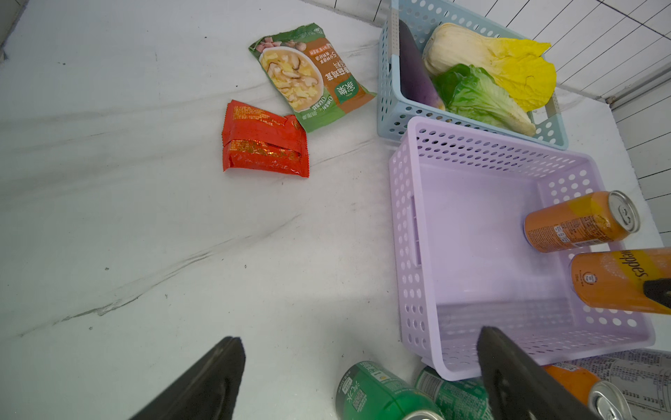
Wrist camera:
How far do I need to slide sideways to line up with the red packet?
Answer: left: 92 mm
Measure the sideways offset of the lilac basket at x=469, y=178 from the jaws.
Answer: right: 204 mm
Estimate the straight-line distance from the gripper tips to the dark green can at x=374, y=396.
Answer: approximately 129 mm
Please find the distance between the orange can at x=597, y=217 and the gripper's fingertips.
Answer: approximately 372 mm
Let me know the depth of the red packet.
Answer: approximately 272 mm
I want to point straight at the red packet. In my camera view, up or down?
Answer: up
